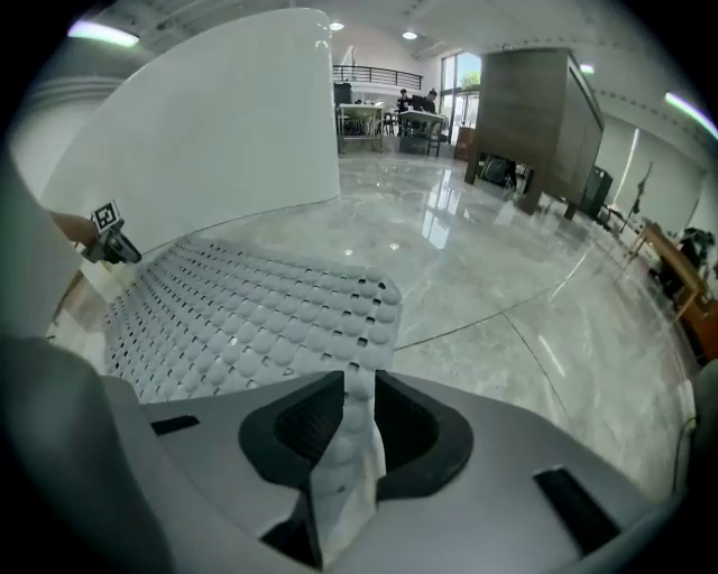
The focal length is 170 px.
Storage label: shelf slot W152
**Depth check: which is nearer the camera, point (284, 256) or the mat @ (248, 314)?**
The mat @ (248, 314)

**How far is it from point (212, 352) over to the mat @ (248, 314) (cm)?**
6.5 centimetres

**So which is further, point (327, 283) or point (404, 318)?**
Point (327, 283)

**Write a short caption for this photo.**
A gripper holds a bumpy grey mat above a shiny tiled floor.

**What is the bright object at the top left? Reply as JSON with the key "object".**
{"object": "ceiling light"}

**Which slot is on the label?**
The slot on the label is W152.

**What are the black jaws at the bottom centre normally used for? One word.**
Gripping

